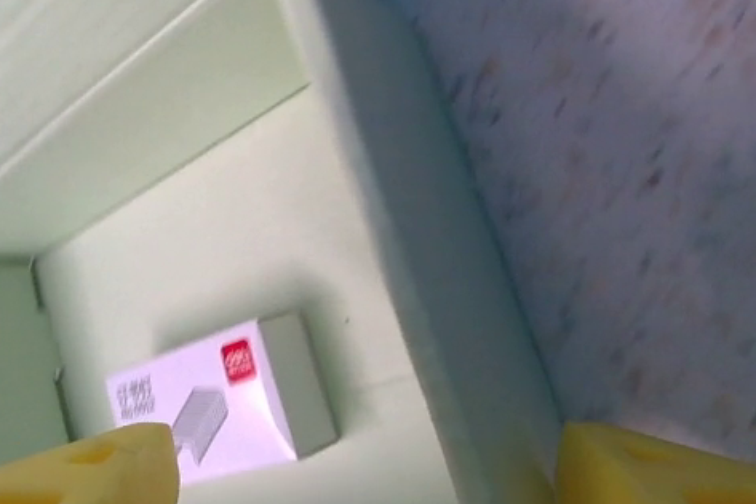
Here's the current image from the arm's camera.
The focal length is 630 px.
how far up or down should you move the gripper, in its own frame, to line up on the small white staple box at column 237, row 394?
down: 2.1 cm
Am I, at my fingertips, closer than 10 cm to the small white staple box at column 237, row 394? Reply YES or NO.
YES
